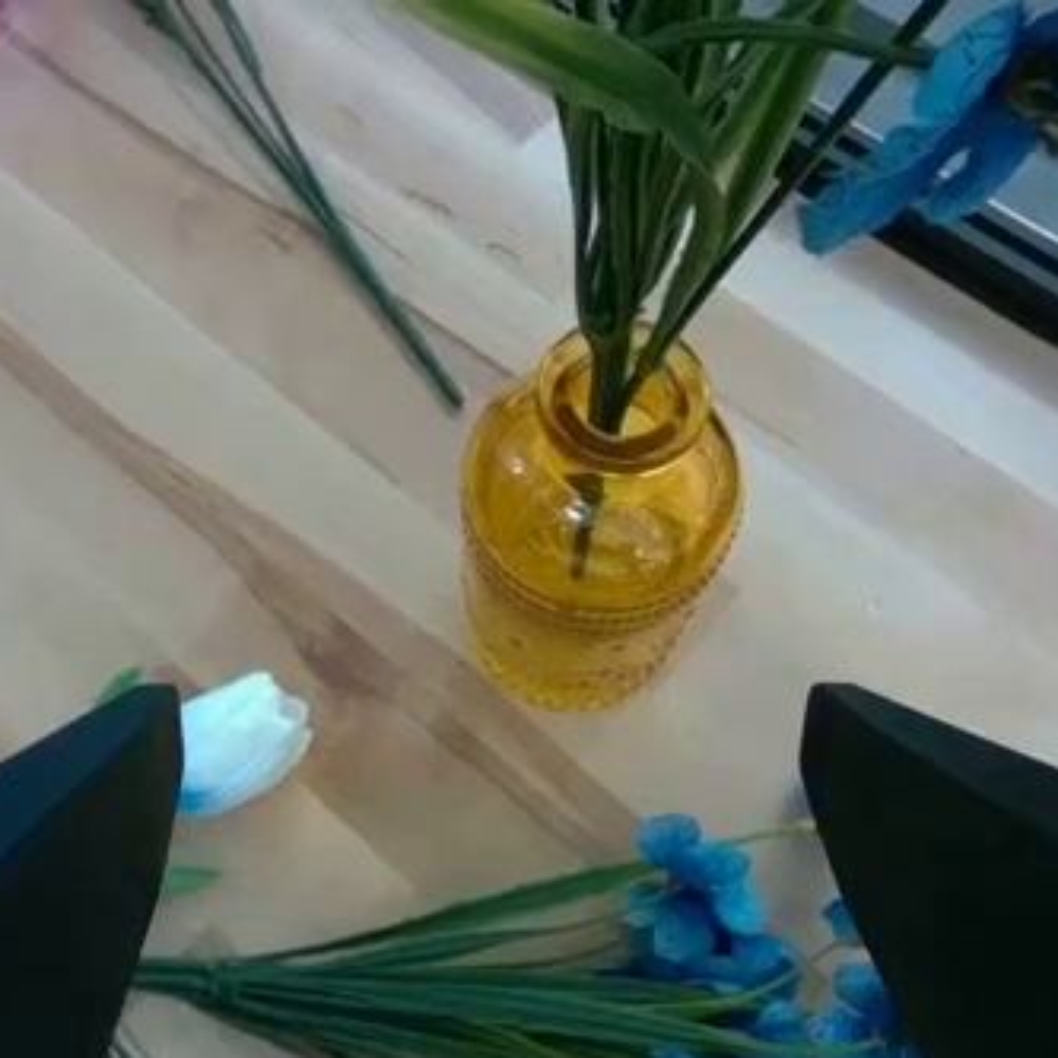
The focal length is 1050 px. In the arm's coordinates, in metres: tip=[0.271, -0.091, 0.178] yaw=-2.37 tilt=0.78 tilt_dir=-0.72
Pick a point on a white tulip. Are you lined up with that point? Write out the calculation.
White tulip: pixel (246, 729)
Going straight down, the gripper lands at: (532, 931)
Offset right in the picture ≈ -0.076 m
Offset up in the picture ≈ 0.050 m
Picture right, in the arm's axes = (cos(yaw), sin(yaw)) = (cos(-2.37), sin(-2.37)) = (-0.717, -0.697)
Picture up, in the arm's axes = (-sin(yaw), cos(yaw)) = (0.697, -0.717)
Move = offset right * picture right + offset up * picture up = -0.076 * (-0.717, -0.697) + 0.050 * (0.697, -0.717) = (0.089, 0.017) m
Goal = tip + move = (0.271, -0.091) + (0.089, 0.017) = (0.360, -0.074) m
Length of the move = sqrt(0.089^2 + 0.017^2) = 0.091 m
Lined up (within 0.02 m)? 0.091 >= 0.02, so no
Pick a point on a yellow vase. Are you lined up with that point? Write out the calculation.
Yellow vase: pixel (598, 513)
Going straight down, the gripper lands at: (532, 931)
Offset right in the picture ≈ 0.017 m
Offset up in the picture ≈ 0.076 m
Picture right, in the arm's axes = (cos(yaw), sin(yaw)) = (cos(-2.37), sin(-2.37)) = (-0.717, -0.697)
Picture up, in the arm's axes = (-sin(yaw), cos(yaw)) = (0.697, -0.717)
Move = offset right * picture right + offset up * picture up = 0.017 * (-0.717, -0.697) + 0.076 * (0.697, -0.717) = (0.041, -0.066) m
Goal = tip + move = (0.271, -0.091) + (0.041, -0.066) = (0.312, -0.157) m
Length of the move = sqrt(0.041^2 + (-0.066)^2) = 0.078 m
Lined up (within 0.02 m)? 0.078 >= 0.02, so no
